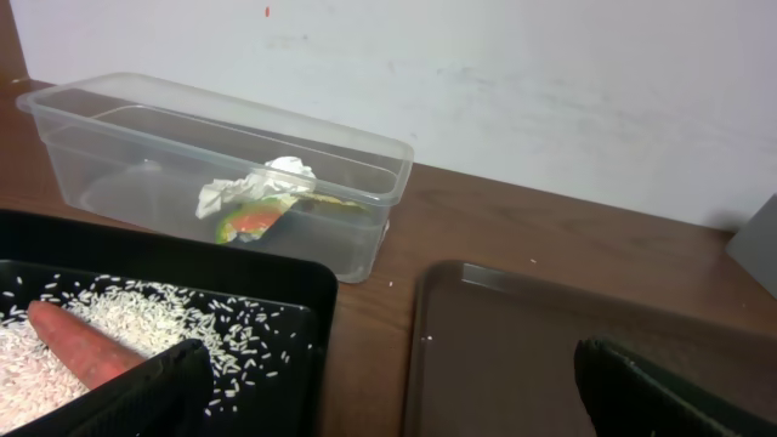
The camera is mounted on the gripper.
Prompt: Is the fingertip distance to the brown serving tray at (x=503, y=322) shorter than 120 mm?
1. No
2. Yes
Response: 1. No

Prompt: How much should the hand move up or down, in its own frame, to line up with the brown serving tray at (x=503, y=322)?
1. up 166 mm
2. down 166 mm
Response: 2. down 166 mm

